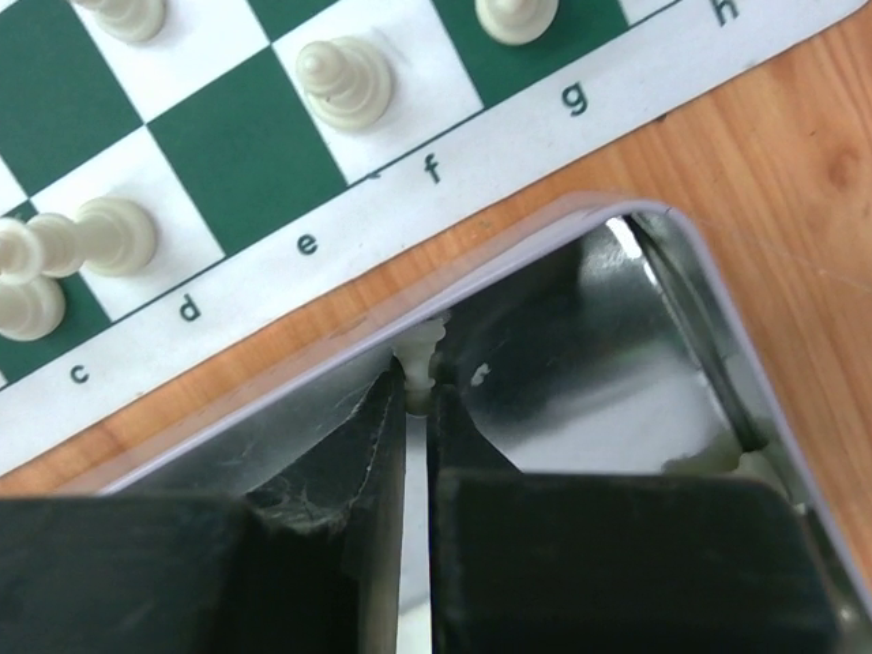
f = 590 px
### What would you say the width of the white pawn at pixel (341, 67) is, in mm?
roughly 20 mm

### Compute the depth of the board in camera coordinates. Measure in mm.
roughly 142 mm

